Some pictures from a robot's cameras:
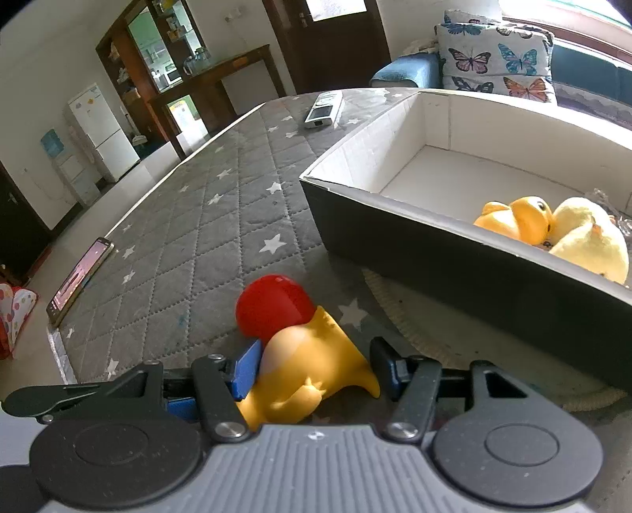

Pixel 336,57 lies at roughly 184 cm from the camera.
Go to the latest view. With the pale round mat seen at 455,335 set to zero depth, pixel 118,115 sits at 299 cm.
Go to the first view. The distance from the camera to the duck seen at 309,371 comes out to 12 cm.
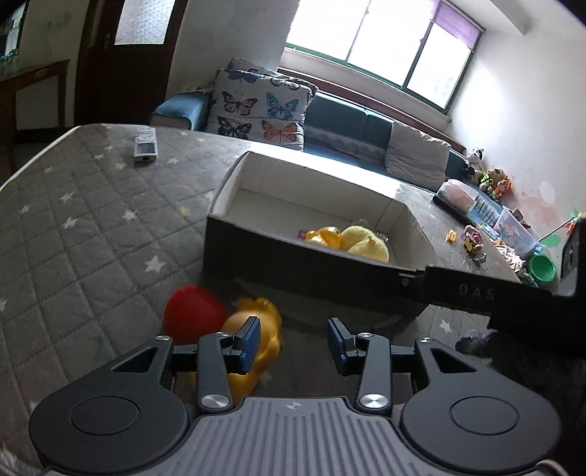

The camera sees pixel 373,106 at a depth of 205 cm.
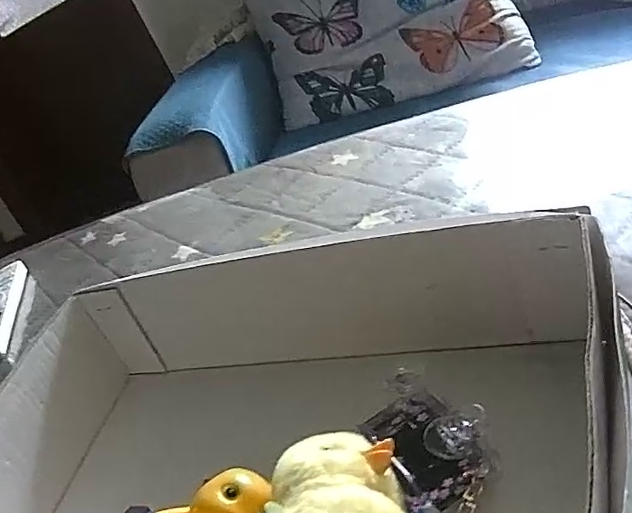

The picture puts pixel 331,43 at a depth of 154 cm.
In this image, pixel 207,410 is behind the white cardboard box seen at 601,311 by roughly 13 cm.
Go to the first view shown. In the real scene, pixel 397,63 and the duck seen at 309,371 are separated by 146 cm, point to point.
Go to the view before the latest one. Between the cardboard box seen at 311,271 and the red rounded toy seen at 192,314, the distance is 12 cm.
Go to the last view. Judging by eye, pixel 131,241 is 58 cm from the camera.
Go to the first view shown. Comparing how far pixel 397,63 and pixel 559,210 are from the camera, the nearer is pixel 559,210.
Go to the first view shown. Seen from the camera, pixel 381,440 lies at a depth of 5 cm.
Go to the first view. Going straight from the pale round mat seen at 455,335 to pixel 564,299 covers 7 cm.
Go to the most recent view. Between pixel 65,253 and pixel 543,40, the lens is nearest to pixel 65,253.
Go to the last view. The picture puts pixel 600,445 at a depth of 17 cm.
